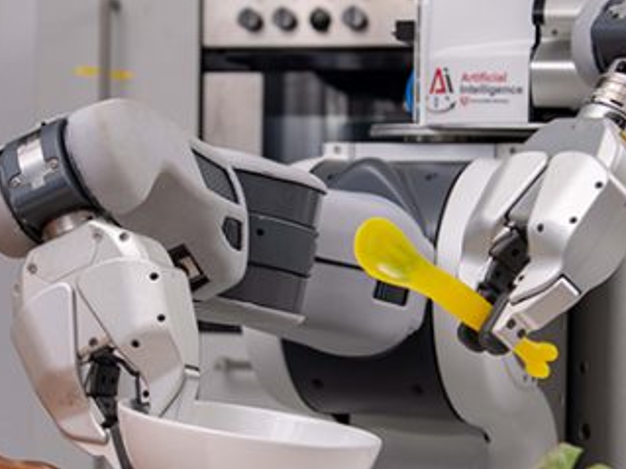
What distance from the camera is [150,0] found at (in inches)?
111

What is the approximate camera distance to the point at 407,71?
288 cm

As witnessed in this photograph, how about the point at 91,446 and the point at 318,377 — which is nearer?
the point at 91,446

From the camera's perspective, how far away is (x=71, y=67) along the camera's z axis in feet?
9.28

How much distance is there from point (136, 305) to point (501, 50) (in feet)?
2.14

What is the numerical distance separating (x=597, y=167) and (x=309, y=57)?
1.86 metres

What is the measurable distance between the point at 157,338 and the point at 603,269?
28cm

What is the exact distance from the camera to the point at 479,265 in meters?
1.02

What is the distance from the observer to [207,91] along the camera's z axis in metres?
2.82

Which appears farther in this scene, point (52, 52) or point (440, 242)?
point (52, 52)

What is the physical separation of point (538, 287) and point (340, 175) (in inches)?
23.7

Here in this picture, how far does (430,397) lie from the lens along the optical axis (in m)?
1.54

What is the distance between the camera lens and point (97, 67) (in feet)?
9.23

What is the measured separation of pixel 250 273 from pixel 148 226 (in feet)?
0.54

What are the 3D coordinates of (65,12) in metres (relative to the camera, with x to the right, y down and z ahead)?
(-0.44, -0.39, 2.83)

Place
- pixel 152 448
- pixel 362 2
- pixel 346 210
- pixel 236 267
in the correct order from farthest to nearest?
pixel 362 2, pixel 346 210, pixel 236 267, pixel 152 448

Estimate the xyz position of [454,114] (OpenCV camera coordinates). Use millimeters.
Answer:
(136, -116, 1570)

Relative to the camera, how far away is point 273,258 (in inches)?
52.0

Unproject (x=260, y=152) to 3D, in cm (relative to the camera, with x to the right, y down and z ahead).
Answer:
(-9, -14, 281)

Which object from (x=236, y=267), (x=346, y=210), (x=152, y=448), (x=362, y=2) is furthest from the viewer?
(x=362, y=2)

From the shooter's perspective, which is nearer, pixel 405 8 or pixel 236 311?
pixel 236 311

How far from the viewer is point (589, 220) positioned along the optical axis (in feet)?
3.26

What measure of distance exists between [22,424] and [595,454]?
68.7 inches
